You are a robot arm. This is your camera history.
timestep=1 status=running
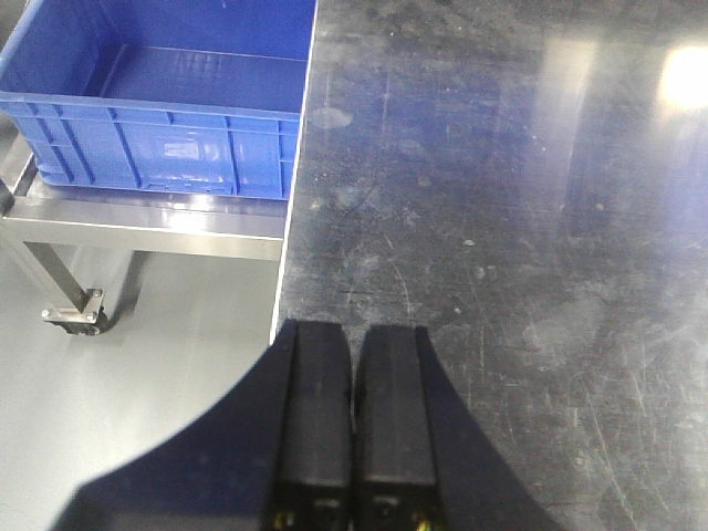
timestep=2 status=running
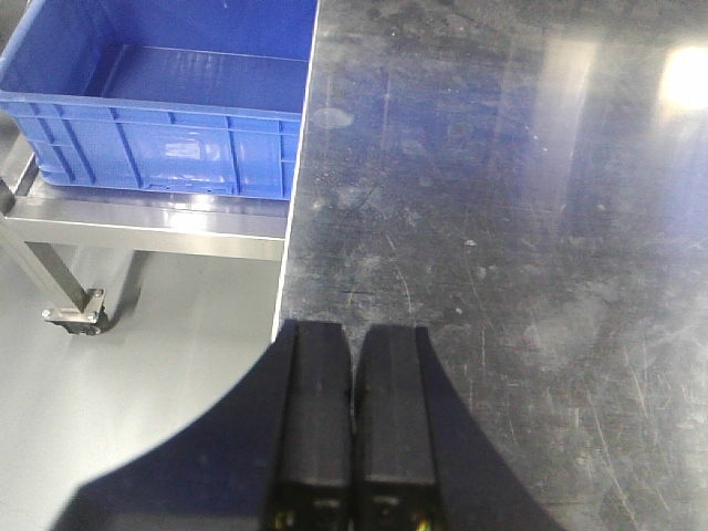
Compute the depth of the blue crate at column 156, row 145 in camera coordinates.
0.711 m
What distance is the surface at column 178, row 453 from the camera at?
0.076 m
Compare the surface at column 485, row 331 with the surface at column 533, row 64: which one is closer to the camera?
The surface at column 485, row 331
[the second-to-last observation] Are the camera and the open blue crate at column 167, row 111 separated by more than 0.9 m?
No
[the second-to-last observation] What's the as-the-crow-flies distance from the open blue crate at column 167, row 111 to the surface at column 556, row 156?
0.471 m
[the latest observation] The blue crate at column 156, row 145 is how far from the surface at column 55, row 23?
0.264 m
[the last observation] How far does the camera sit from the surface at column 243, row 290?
1.200 m
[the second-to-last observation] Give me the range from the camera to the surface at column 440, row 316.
0.261 m
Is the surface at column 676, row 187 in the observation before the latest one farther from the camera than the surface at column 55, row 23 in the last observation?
No
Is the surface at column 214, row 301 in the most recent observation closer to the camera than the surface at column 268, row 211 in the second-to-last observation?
No
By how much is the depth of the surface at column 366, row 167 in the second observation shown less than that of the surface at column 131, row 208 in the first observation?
0.455 m
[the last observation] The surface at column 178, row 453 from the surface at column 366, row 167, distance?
0.249 m
